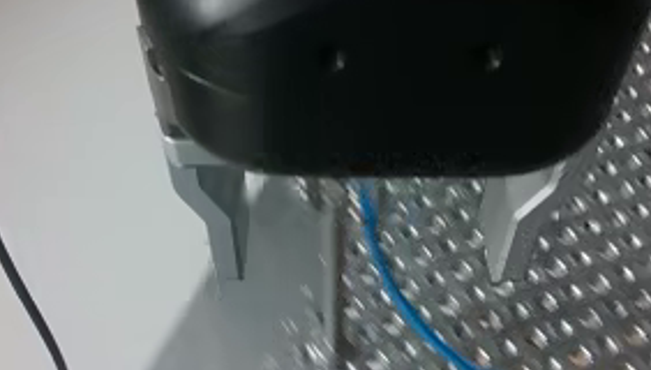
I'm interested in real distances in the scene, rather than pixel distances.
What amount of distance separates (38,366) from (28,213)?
8.6 cm

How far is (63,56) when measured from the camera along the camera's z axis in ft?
1.422

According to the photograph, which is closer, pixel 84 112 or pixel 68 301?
pixel 68 301

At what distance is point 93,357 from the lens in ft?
1.022

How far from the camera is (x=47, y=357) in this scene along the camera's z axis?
1.028 feet

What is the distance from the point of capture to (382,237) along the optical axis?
1.143 ft

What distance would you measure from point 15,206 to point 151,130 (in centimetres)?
8.3

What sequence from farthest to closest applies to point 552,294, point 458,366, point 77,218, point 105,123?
point 105,123, point 77,218, point 552,294, point 458,366

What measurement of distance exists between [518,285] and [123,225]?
0.648ft

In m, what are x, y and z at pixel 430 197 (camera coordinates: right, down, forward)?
(0.054, 0.007, 0.363)

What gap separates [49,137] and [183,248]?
111 mm

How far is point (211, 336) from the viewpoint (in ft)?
1.037

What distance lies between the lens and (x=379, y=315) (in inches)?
12.67

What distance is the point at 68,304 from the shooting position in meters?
0.328

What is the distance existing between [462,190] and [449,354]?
3.65 inches

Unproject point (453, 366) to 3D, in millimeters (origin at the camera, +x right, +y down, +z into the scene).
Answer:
(57, 80, 307)

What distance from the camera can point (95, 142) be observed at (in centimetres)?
39.2

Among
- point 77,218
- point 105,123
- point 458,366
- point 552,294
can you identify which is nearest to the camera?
point 458,366

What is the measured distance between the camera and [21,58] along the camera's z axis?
432 mm

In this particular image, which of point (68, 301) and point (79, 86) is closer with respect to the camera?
point (68, 301)

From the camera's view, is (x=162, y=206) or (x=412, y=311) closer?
(x=412, y=311)

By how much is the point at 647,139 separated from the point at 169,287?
10.40 inches

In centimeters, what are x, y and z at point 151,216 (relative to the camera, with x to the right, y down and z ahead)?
(-9.0, 1.6, 36.0)
